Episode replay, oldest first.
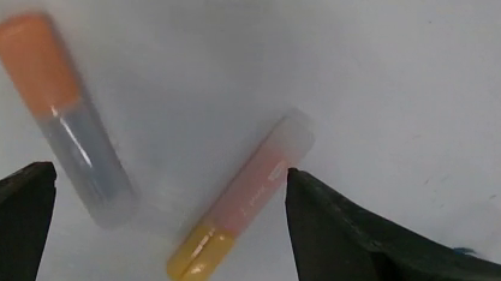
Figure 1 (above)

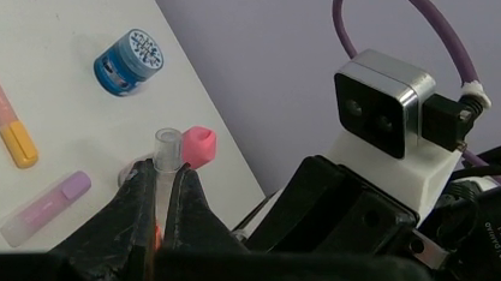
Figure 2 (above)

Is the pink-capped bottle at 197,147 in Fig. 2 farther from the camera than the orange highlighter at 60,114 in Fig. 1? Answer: yep
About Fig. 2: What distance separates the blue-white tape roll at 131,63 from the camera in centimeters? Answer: 59.4 cm
